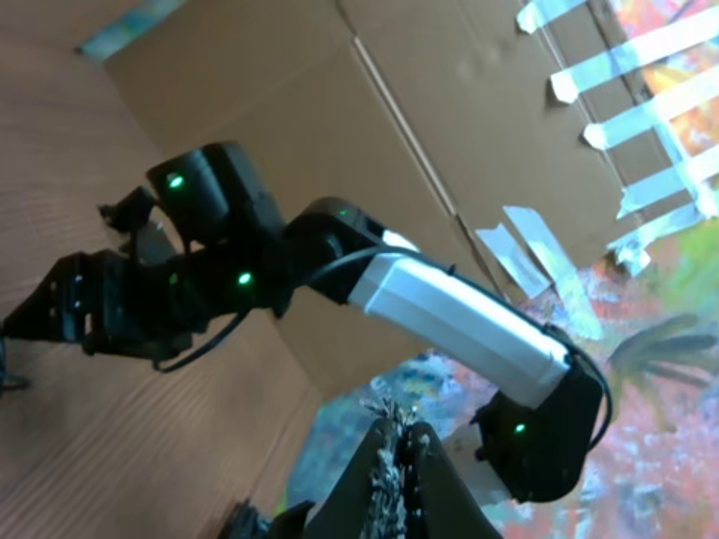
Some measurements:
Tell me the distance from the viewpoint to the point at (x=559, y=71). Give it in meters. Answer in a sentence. The estimated depth of the point at (x=559, y=71) from the camera is 0.876 meters.
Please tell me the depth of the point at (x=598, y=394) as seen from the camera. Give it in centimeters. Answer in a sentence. In camera coordinates, the point at (x=598, y=394) has a depth of 35.8 centimeters.
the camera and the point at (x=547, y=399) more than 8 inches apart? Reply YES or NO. YES.
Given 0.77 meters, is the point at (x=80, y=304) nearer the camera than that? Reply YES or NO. YES.
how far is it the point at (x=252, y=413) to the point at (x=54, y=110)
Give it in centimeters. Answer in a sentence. Between the point at (x=252, y=413) and the point at (x=54, y=110), the distance is 55.2 centimeters.
